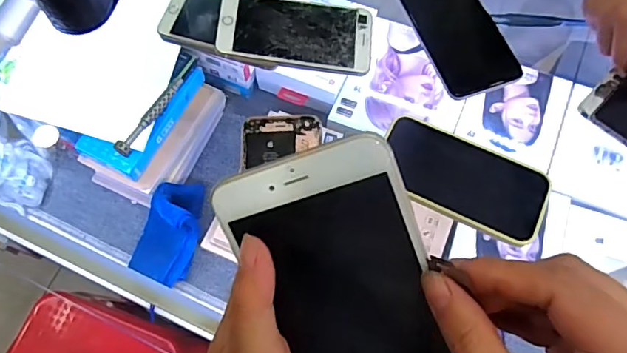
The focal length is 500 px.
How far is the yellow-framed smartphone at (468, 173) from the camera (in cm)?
44.9
